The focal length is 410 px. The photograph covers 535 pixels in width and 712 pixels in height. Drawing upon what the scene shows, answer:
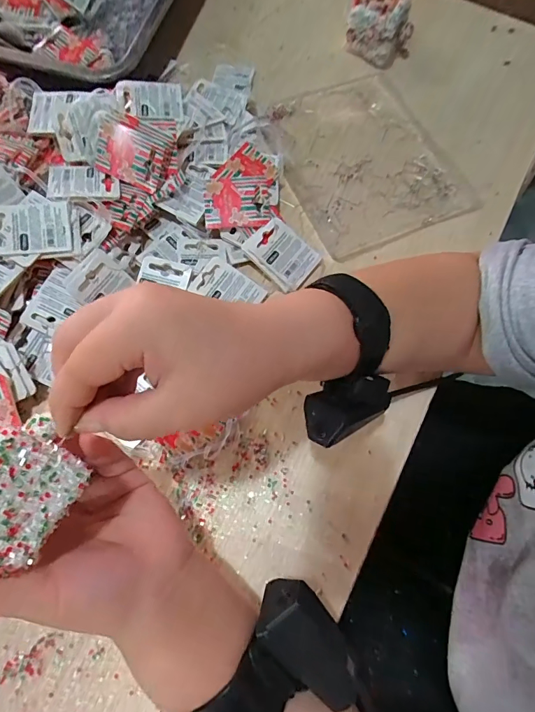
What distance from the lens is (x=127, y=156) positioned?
359 mm

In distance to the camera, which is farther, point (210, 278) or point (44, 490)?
point (210, 278)

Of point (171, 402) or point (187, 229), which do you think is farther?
point (187, 229)

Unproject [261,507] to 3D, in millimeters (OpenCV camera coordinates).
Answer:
(-5, 117, 312)

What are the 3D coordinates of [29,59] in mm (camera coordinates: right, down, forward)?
(-240, -298, 406)

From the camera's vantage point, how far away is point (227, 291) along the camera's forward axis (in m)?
0.364

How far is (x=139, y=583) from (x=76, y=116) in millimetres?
374

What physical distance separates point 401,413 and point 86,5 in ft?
2.005

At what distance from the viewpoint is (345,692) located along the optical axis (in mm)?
223

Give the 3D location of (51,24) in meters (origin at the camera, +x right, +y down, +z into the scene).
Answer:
(-0.247, -0.379, 0.462)

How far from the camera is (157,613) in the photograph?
20.7 cm

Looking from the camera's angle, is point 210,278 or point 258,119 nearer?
point 210,278

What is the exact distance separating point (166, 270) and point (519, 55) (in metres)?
0.517

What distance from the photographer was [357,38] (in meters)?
0.458

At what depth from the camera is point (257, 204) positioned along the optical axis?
1.243 feet

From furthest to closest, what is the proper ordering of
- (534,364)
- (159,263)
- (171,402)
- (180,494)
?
(159,263)
(180,494)
(534,364)
(171,402)

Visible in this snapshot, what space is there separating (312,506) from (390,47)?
49.7cm

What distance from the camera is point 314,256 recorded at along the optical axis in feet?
1.249

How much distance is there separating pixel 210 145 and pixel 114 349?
0.304 m

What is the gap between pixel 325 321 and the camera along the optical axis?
220 millimetres

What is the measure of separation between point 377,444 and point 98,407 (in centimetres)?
22.9

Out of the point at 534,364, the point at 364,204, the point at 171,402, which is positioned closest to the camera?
the point at 171,402

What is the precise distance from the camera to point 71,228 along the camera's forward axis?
0.339 metres
